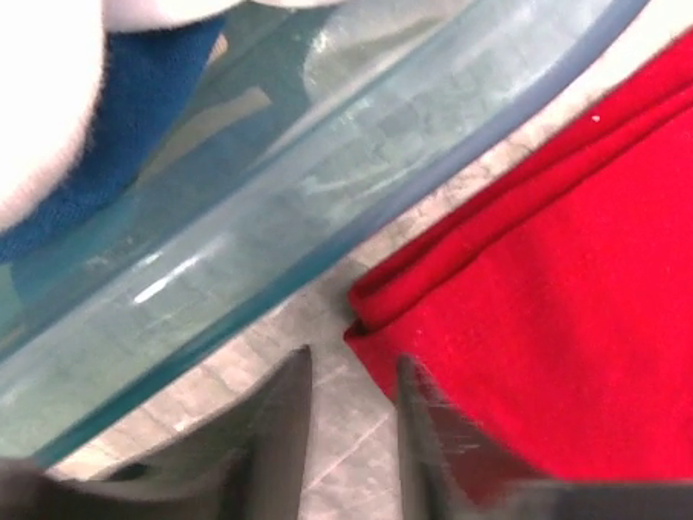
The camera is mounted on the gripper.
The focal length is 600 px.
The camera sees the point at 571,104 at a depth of 15.7 centimeters.
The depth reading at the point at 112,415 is 15.7 centimeters.
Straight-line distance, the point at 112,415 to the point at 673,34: 17.8 centimeters.
